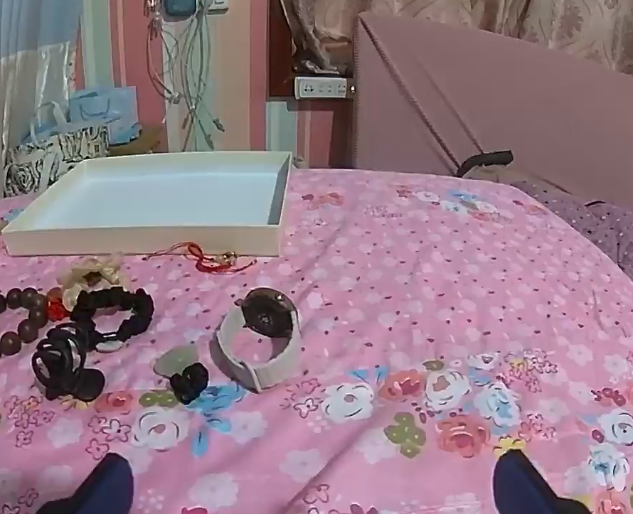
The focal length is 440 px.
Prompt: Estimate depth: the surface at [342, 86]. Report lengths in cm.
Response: I'd estimate 116 cm.

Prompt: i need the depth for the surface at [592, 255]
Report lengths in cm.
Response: Maybe 49 cm.

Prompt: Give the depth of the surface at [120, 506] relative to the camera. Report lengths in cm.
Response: It's about 9 cm away.

